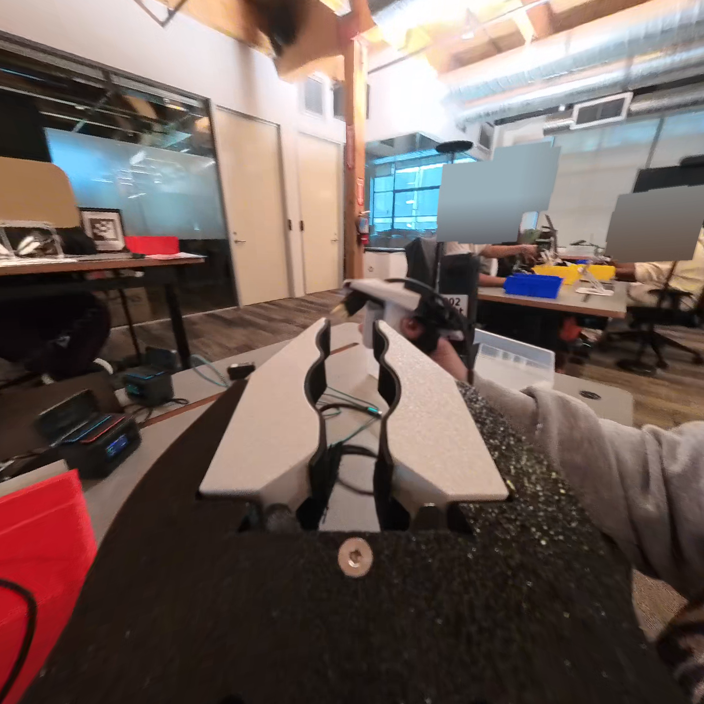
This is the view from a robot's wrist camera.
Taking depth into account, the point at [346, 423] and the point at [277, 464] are forty-two centimetres apart.
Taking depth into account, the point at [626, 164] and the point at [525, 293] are five hundred twenty-one centimetres apart.
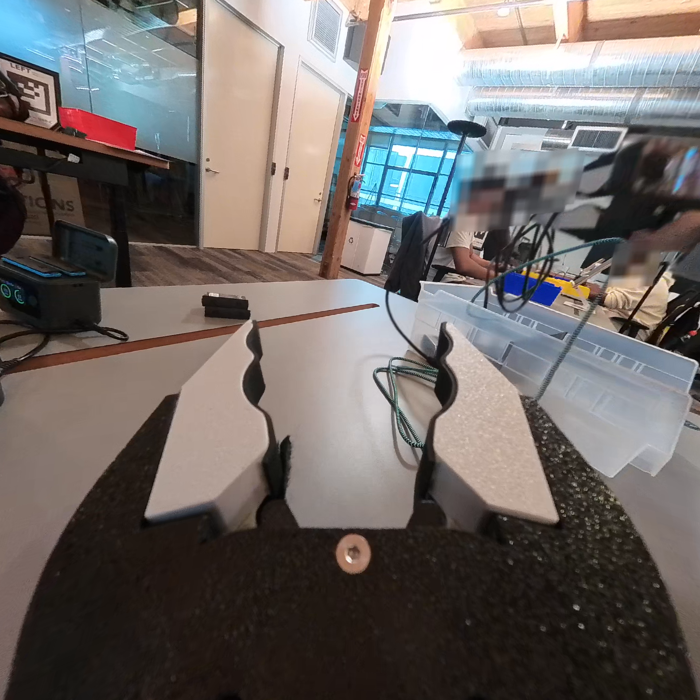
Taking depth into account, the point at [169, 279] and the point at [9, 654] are two hundred eighty-eight centimetres apart.
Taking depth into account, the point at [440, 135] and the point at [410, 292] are four hundred forty-seven centimetres apart.
